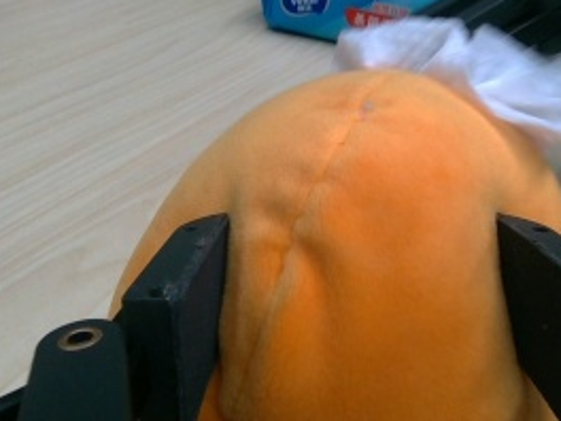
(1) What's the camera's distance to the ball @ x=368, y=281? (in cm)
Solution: Around 8.1 centimetres
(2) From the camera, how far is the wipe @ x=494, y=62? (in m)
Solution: Around 0.123 metres
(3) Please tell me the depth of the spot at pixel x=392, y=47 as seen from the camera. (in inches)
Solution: Around 5.1 inches
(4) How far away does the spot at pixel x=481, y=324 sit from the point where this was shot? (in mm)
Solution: Around 81 millimetres
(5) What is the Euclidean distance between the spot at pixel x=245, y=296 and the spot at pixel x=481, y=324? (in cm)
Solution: Around 4.4 centimetres
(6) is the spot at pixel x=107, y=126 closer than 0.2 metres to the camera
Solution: No
